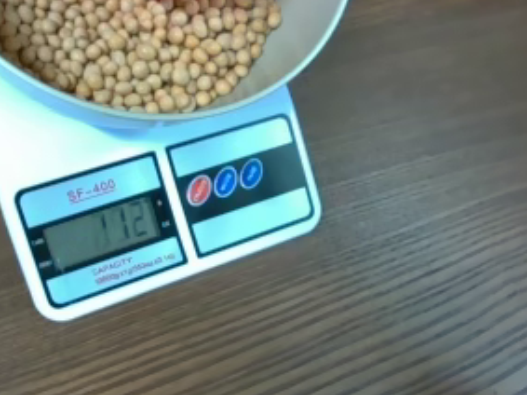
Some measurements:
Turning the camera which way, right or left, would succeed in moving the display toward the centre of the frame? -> left
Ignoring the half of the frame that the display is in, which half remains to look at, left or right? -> right
